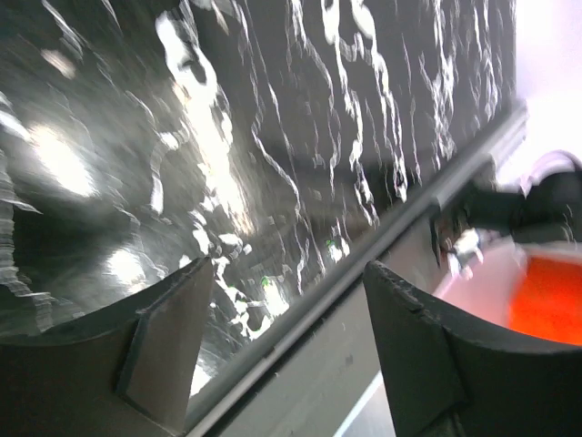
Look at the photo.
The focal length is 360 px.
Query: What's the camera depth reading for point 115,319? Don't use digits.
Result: eight centimetres
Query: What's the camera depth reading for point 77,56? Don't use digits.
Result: sixteen centimetres
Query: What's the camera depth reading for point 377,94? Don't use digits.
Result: thirty-two centimetres
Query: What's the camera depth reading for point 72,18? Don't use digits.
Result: sixteen centimetres
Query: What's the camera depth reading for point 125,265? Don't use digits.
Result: nineteen centimetres
